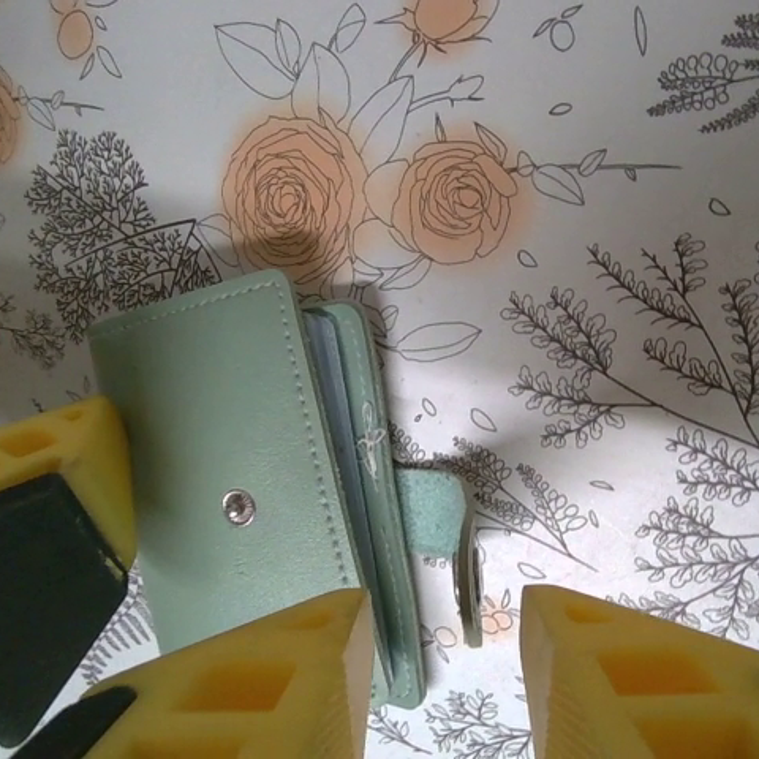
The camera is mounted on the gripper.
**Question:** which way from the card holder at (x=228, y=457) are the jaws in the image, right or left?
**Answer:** Right

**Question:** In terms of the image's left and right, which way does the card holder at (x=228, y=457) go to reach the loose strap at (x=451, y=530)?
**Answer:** Right

